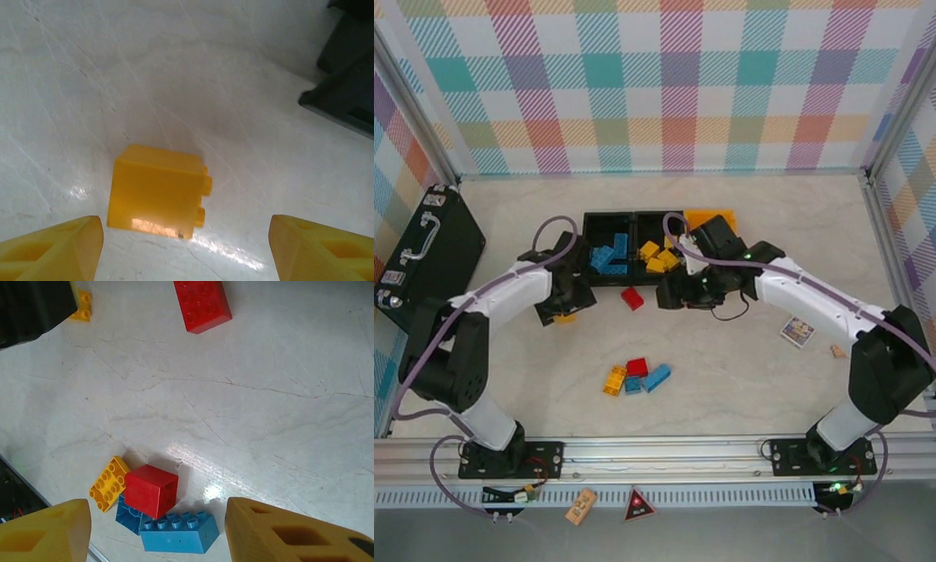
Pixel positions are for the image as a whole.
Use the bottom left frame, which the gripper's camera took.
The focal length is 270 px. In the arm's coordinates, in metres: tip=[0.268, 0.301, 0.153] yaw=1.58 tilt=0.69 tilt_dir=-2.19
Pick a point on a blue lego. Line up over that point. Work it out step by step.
Blue lego: pixel (180, 532)
Spot straight below the gripper: (256, 445)
Error right in the picture: about -0.053 m
Error up in the picture: about -0.075 m
Picture right, in the arm's axes = (cos(yaw), sin(yaw)) = (cos(1.58), sin(1.58)) = (-0.009, 1.000)
Picture up, in the arm's axes = (-sin(yaw), cos(yaw)) = (-1.000, -0.009)
Move = error right * picture right + error up * picture up = -0.053 * (-0.009, 1.000) + (-0.075) * (-1.000, -0.009) = (0.075, -0.052) m
Target = tip + move = (0.268, 0.301) + (0.075, -0.052) = (0.343, 0.249) m
Distance to move = sqrt(0.075^2 + (-0.052)^2) = 0.091 m
Lined up before the move (within 0.02 m)? 0.091 >= 0.02, so no
